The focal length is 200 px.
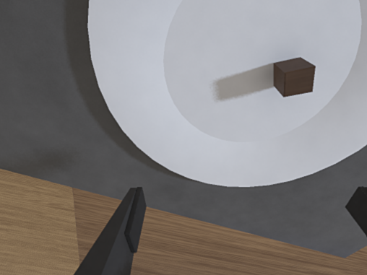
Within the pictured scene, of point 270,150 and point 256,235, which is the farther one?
point 256,235

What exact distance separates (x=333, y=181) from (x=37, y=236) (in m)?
2.365

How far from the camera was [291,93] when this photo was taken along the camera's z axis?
14.9 cm

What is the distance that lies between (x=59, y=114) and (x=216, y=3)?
179mm

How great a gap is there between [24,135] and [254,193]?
11.10 inches

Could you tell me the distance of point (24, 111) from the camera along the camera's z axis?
0.682ft

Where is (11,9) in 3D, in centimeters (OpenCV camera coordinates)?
(-13.2, -9.9, 15.5)

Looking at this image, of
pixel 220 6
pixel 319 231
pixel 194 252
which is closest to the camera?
pixel 220 6

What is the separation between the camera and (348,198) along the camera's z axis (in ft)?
0.828

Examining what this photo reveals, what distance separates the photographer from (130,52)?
0.518 ft

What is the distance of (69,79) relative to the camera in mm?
185

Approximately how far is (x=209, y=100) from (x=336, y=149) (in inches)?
5.22

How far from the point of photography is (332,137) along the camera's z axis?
0.626ft

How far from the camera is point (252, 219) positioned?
0.290 metres

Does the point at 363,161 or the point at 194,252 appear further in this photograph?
the point at 194,252

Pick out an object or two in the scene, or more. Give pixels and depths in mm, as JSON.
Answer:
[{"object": "block", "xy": [293, 76], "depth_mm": 142}, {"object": "plate", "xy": [224, 87], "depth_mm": 177}]

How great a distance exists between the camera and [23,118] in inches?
8.39

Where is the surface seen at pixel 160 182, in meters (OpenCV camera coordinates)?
(-0.029, 0.057, 0.256)
